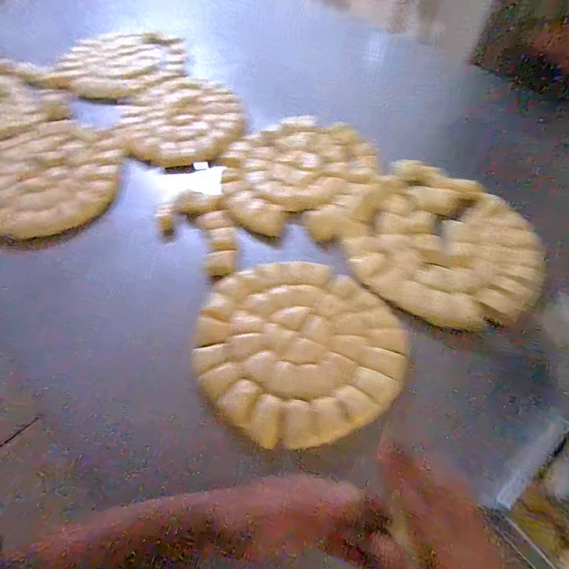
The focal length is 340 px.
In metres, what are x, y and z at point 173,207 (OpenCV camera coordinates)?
(-0.194, -0.134, 0.593)

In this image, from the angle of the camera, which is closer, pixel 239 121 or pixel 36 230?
pixel 36 230

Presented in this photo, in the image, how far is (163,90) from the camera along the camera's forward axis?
766 mm

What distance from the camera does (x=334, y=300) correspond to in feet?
1.628

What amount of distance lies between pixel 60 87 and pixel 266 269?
710mm

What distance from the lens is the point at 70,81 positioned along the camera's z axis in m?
0.798

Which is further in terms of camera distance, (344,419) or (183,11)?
(183,11)

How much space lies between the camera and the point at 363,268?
51.8 cm

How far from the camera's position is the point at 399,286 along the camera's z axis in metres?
0.511

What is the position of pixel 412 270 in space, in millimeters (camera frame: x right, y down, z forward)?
(198, -21, 522)

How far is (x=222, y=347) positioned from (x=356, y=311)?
0.195 metres

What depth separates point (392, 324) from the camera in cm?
47.1

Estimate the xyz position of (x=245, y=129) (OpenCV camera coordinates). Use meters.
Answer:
(-0.080, -0.319, 0.696)

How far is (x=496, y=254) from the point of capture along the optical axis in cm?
53.7

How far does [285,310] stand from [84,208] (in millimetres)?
429

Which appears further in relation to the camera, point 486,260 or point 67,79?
point 67,79

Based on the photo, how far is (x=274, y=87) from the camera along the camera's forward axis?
0.888 meters

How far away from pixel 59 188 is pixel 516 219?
0.820 meters

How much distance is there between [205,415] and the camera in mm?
407

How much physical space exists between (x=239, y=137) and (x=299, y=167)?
153 mm

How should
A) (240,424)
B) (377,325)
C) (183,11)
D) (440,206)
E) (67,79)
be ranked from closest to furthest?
(240,424)
(377,325)
(440,206)
(67,79)
(183,11)

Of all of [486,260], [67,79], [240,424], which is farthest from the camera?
[67,79]

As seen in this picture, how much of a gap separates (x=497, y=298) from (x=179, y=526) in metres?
0.483
